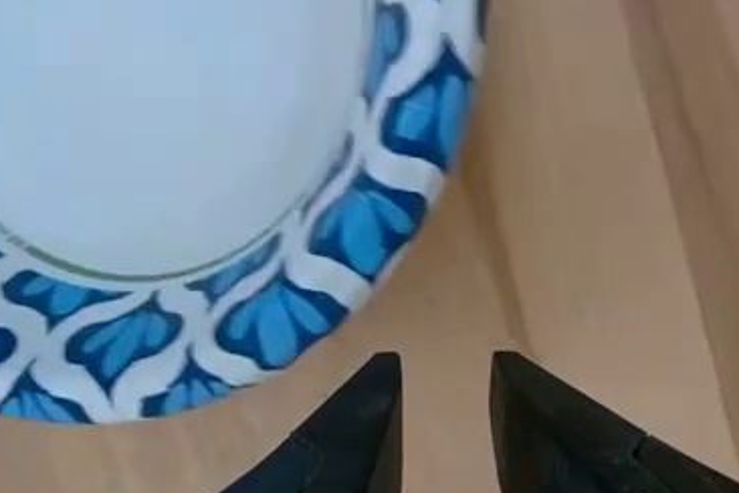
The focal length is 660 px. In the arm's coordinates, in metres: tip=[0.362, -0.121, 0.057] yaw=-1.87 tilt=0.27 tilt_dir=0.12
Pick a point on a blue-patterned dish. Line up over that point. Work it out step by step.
Blue-patterned dish: pixel (43, 338)
Where the gripper would land: (464, 321)
Gap right in the picture ≈ -0.098 m
Gap up in the picture ≈ 0.000 m
Picture right, in the arm's axes = (cos(yaw), sin(yaw)) = (cos(-1.87), sin(-1.87)) = (-0.295, -0.956)
Picture up, in the arm's axes = (-sin(yaw), cos(yaw)) = (0.956, -0.295)
Move = gap right * picture right + gap up * picture up = -0.098 * (-0.295, -0.956) + 0.000 * (0.956, -0.295) = (0.029, 0.094) m
Target = tip + move = (0.362, -0.121) + (0.029, 0.094) = (0.391, -0.027) m
Length of the move = sqrt(0.029^2 + 0.094^2) = 0.098 m
Already lined up (within 0.02 m)? 0.098 >= 0.02, so no
